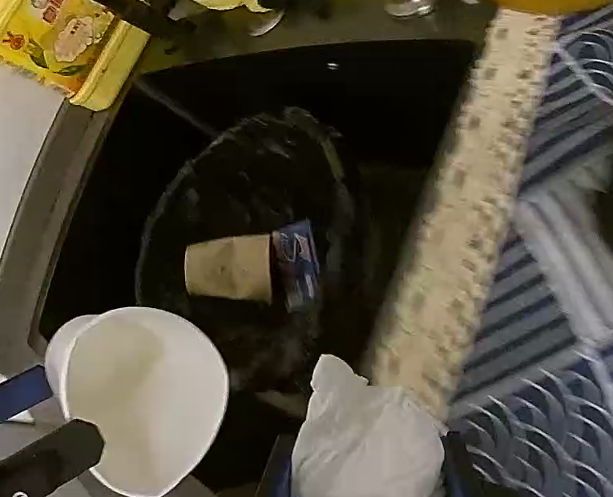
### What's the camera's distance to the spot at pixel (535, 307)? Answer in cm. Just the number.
19.3

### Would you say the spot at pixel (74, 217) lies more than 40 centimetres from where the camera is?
Yes.

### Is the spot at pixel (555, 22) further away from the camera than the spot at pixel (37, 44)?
No.

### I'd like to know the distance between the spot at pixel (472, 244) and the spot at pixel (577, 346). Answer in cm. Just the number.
6.7

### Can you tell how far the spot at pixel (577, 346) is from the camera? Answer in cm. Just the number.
17.8

